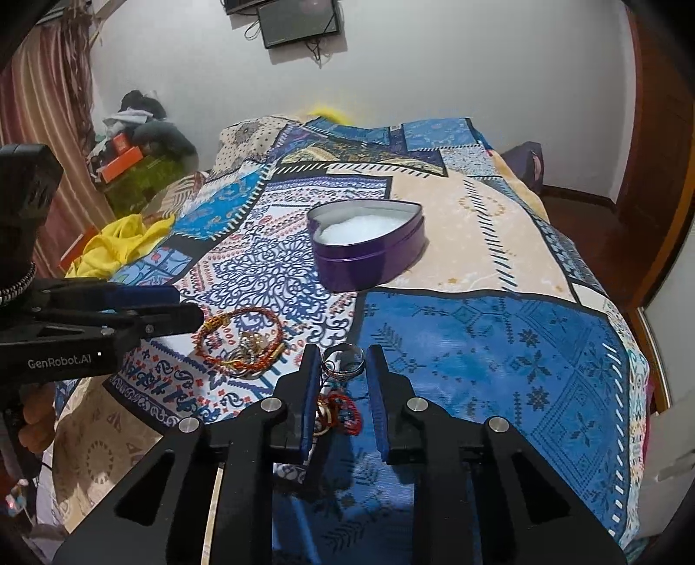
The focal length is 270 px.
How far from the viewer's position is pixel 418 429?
0.228ft

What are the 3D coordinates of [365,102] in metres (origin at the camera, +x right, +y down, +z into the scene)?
(0.145, -0.968, 1.158)

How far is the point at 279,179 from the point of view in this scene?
34.4cm

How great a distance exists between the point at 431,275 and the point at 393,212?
0.229ft

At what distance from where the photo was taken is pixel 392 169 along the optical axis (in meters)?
0.316

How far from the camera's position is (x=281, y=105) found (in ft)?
4.003

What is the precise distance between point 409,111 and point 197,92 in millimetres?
1266

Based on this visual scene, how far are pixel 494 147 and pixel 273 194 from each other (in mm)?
1458

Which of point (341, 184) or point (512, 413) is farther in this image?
point (341, 184)

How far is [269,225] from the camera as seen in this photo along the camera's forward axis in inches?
11.19

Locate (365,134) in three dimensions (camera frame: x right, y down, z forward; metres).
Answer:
(0.084, -0.482, 0.744)

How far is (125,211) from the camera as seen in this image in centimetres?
130.1

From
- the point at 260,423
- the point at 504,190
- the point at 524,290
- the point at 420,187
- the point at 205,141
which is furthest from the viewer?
the point at 205,141

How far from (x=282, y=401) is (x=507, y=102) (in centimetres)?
163.6

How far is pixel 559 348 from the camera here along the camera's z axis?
114mm

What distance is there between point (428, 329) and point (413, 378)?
1.26 inches

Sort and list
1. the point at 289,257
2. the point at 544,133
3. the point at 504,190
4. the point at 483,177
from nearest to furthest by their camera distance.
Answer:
the point at 289,257
the point at 504,190
the point at 483,177
the point at 544,133

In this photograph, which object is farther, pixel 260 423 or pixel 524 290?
pixel 524 290

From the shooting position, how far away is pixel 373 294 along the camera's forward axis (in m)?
0.177

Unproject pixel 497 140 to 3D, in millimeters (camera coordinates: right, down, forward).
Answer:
(890, -826, 1144)

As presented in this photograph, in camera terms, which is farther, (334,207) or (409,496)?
(334,207)

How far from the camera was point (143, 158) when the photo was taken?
3.772 ft

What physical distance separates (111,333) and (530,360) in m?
0.203
